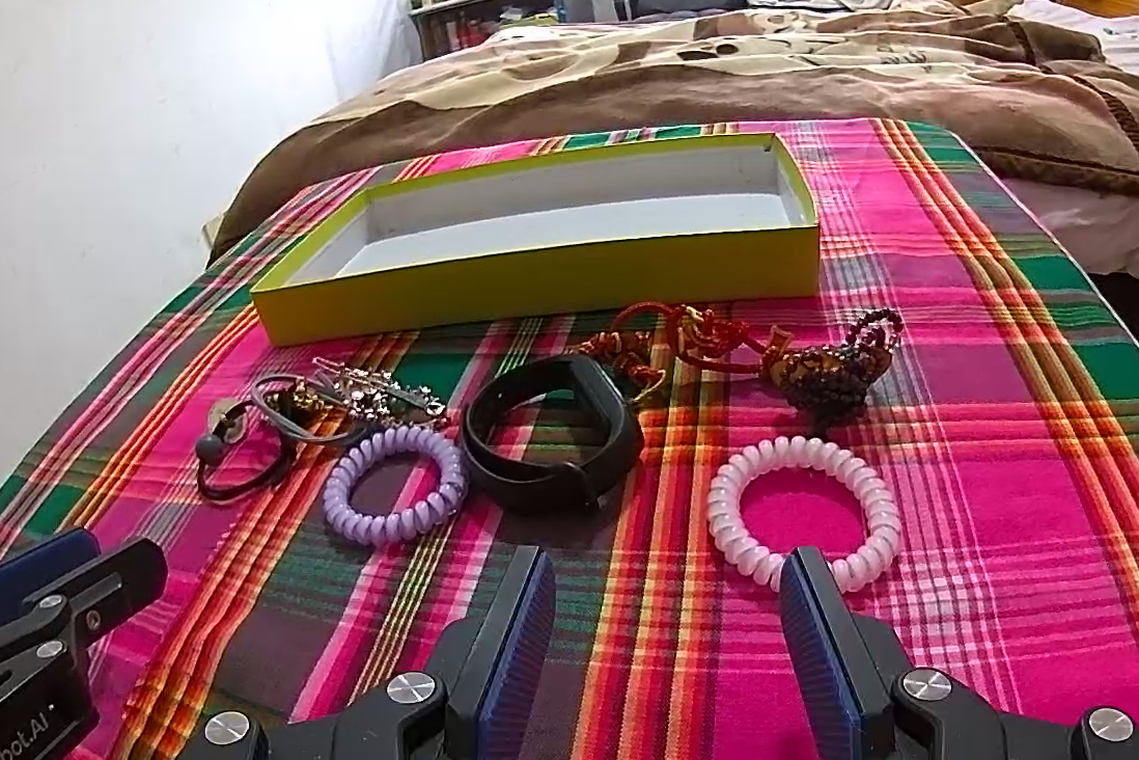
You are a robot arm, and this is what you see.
Measured across, the black strap at [525, 487] comes to 5.3 cm.
Of the pair the black strap at [525, 487] and the yellow box at [462, 234], the one farther out is the yellow box.
The camera sees the brown blanket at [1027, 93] at a depth of 80.5 cm.
